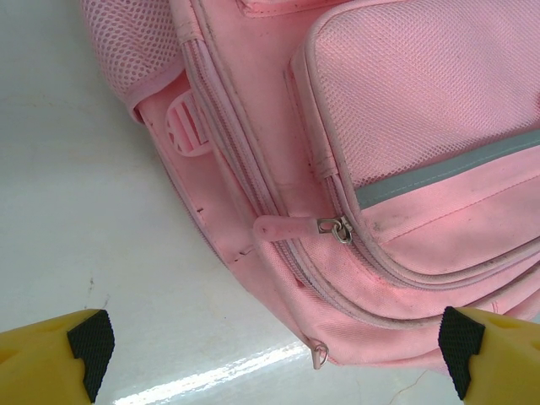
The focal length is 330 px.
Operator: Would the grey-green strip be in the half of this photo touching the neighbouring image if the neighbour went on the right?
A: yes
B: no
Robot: A: yes
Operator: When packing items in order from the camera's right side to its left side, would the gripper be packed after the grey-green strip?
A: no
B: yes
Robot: B: yes
